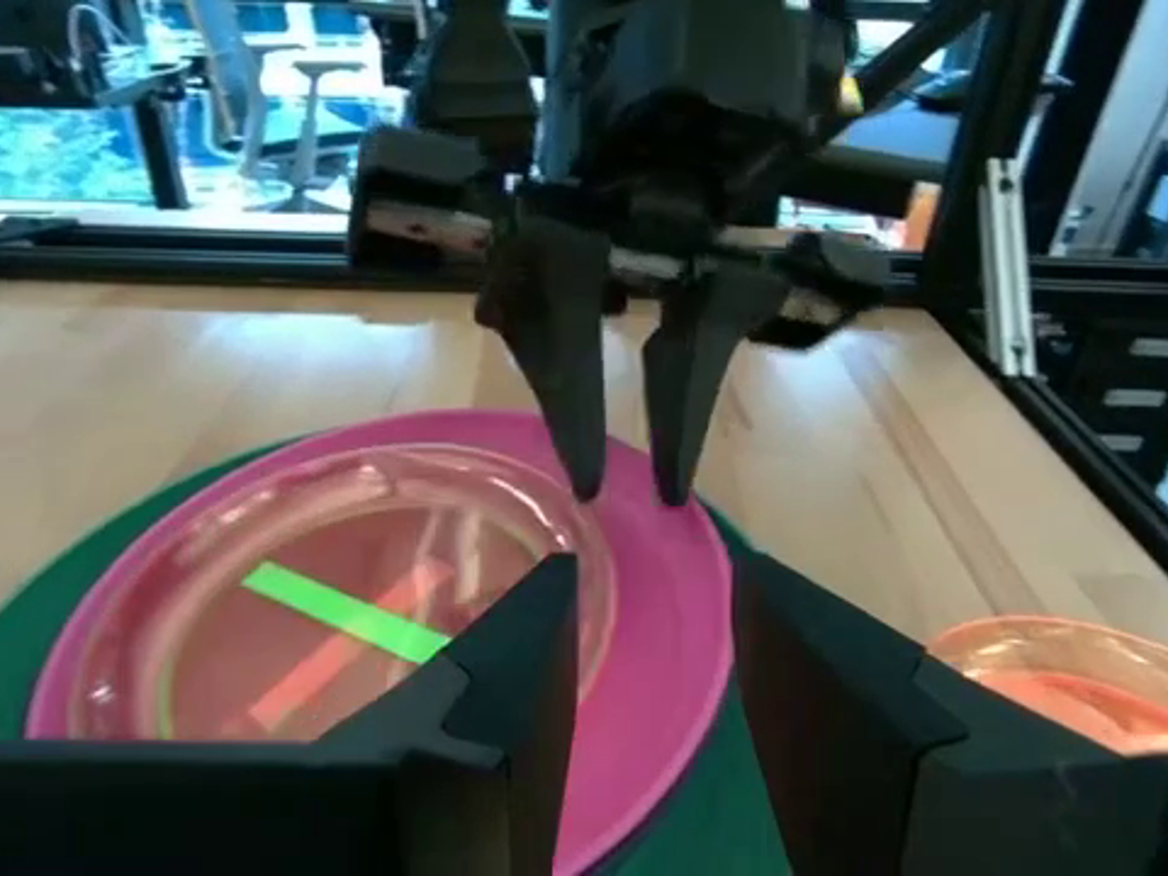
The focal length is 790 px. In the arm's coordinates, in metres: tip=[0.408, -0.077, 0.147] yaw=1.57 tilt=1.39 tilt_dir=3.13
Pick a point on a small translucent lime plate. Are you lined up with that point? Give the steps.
Small translucent lime plate: pixel (319, 607)
Spot straight below the gripper: below the image
Offset right in the image ≈ -0.089 m
Offset up in the image ≈ 0.109 m
Image right, in the arm's axes = (cos(yaw), sin(yaw)) = (cos(1.57), sin(1.57)) = (0.001, 1.000)
Image up, in the arm's axes = (-sin(yaw), cos(yaw)) = (-1.000, 0.001)
Move = offset right · image right + offset up · image up = -0.089 · (0.001, 1.000) + 0.109 · (-1.000, 0.001) = (-0.109, -0.089) m
Goal = tip + move = (0.408, -0.077) + (-0.109, -0.089) = (0.299, -0.166) m
Distance to move = √((-0.109)² + (-0.089)²) = 0.141 m
Lined up (within 0.02 m)? 0.141 ≥ 0.02, so no
